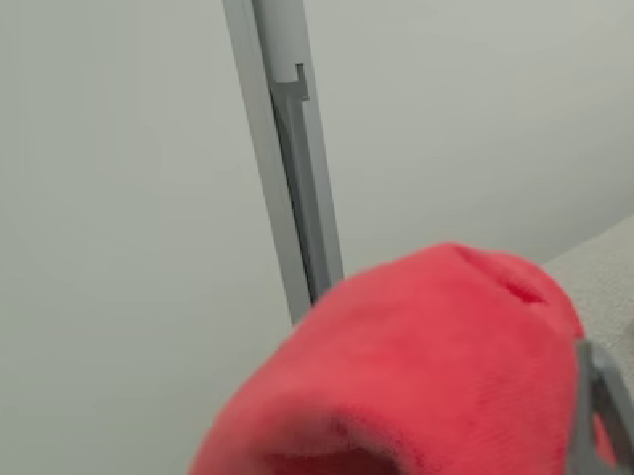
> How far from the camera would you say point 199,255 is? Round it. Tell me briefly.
Point 199,255 sits about 0.75 m away.
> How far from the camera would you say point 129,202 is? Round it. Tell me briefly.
Point 129,202 sits about 0.70 m away.
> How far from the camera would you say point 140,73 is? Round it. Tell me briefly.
Point 140,73 sits about 0.69 m away.
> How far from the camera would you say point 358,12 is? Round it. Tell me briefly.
Point 358,12 sits about 0.79 m away.
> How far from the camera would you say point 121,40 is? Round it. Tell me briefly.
Point 121,40 sits about 0.67 m away.
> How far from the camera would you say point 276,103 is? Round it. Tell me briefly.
Point 276,103 sits about 0.77 m away.
